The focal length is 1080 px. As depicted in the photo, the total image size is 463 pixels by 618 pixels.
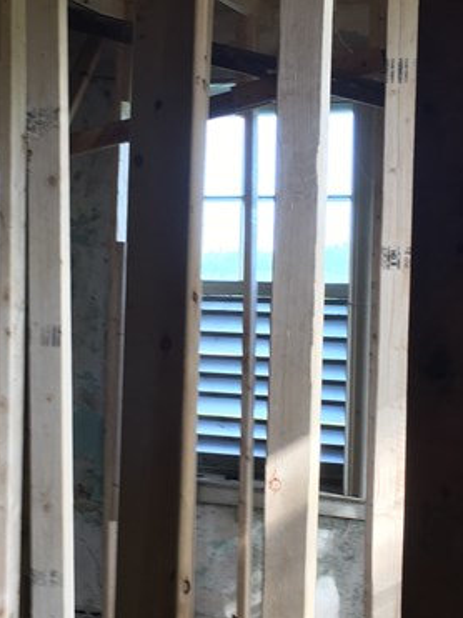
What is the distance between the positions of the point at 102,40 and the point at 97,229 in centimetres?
93

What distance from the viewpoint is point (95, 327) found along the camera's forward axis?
17.9 ft

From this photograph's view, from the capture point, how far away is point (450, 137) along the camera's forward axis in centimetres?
92

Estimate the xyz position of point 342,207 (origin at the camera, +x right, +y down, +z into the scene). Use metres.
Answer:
(0.53, -0.49, 5.24)

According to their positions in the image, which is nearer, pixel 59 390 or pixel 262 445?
pixel 59 390

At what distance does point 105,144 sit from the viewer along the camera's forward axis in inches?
183

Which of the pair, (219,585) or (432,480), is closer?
(432,480)

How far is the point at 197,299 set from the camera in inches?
59.3

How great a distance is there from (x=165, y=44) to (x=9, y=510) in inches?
68.2

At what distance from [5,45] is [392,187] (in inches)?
43.4

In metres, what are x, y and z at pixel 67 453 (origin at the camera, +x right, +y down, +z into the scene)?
(-0.37, 0.33, 2.43)

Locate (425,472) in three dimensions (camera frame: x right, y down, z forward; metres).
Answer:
(0.16, 0.14, 0.92)

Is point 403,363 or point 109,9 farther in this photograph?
point 109,9

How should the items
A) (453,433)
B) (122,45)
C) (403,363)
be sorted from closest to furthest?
1. (453,433)
2. (403,363)
3. (122,45)

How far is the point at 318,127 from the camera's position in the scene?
201 centimetres

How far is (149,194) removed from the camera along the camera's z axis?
1463 mm

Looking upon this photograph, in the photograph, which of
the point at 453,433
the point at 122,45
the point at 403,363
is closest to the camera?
the point at 453,433

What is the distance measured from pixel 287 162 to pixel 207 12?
0.57m

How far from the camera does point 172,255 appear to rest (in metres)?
1.44

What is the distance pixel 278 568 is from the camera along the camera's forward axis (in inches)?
78.7

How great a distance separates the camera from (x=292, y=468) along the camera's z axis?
197 cm

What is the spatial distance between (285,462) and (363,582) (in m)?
2.91

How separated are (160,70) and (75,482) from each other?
14.0ft
